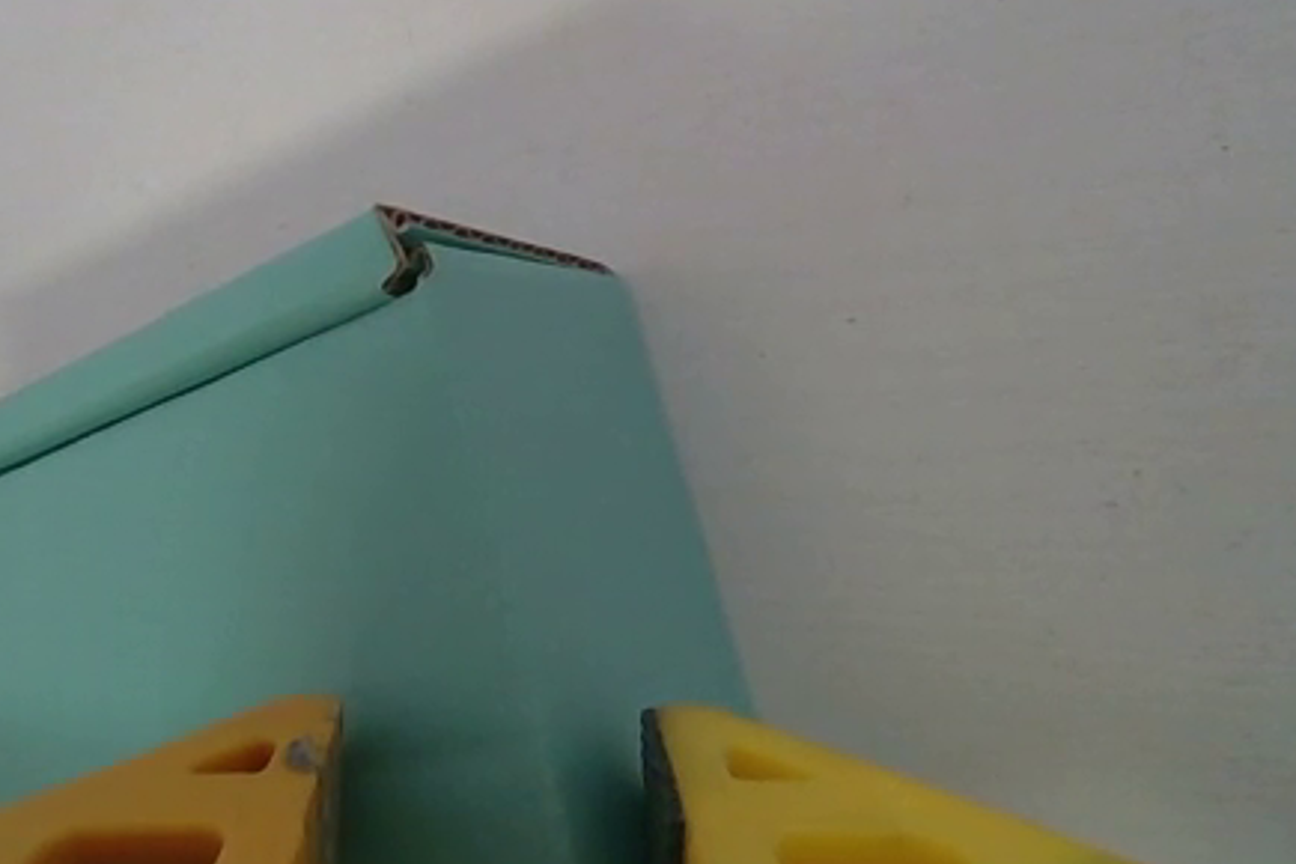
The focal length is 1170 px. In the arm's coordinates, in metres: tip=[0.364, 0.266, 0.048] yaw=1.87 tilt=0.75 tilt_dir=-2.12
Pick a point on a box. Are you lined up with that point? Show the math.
Box: pixel (379, 478)
Where the gripper would land if it went straight down: (513, 777)
Error right in the picture ≈ -0.010 m
Error up in the picture ≈ 0.024 m
Picture right, in the arm's axes = (cos(yaw), sin(yaw)) = (cos(1.87), sin(1.87)) = (-0.295, 0.956)
Picture up, in the arm's axes = (-sin(yaw), cos(yaw)) = (-0.956, -0.295)
Move = error right * picture right + error up * picture up = -0.010 * (-0.295, 0.956) + 0.024 * (-0.956, -0.295) = (-0.020, -0.017) m
New position = tip + move = (0.364, 0.266) + (-0.020, -0.017) = (0.344, 0.249) m
Length of the move = sqrt((-0.020)^2 + (-0.017)^2) = 0.026 m
Lined up (within 0.02 m)? 0.026 >= 0.02, so no
